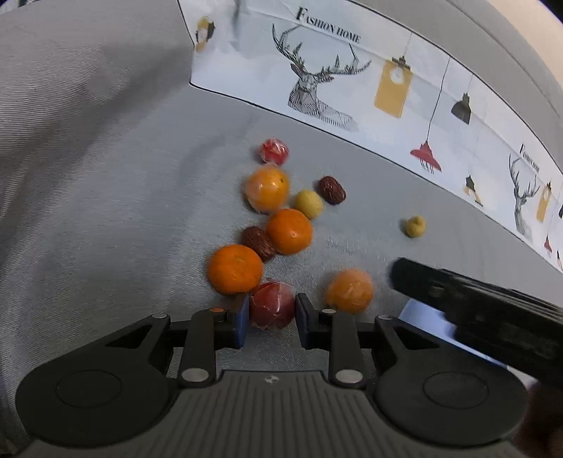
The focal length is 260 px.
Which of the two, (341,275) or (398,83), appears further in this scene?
(398,83)

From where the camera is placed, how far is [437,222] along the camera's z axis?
32.5 centimetres

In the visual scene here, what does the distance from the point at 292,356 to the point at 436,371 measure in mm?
127

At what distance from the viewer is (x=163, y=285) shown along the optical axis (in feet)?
0.545

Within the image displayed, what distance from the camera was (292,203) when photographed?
254 millimetres

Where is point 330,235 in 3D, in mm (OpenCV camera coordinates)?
(54, 0, 248)

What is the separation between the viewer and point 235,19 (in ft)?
1.146

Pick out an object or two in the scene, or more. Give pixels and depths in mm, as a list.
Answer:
- small red wrapped fruit [274, 152]: 259 mm
- dark red date [258, 242]: 194 mm
- yellow fruit [308, 204]: 238 mm
- orange [235, 270]: 167 mm

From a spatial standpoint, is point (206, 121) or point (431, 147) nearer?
point (206, 121)

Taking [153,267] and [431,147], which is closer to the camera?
[153,267]

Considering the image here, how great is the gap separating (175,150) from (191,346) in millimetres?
221

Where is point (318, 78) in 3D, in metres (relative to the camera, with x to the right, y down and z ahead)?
(0.078, -0.275, 0.396)

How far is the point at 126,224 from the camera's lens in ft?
0.601

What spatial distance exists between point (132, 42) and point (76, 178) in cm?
13.2

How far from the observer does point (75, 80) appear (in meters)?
0.117

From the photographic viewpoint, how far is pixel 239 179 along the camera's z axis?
24.9 centimetres

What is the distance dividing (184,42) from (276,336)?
332mm

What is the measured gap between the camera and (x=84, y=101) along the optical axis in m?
0.137
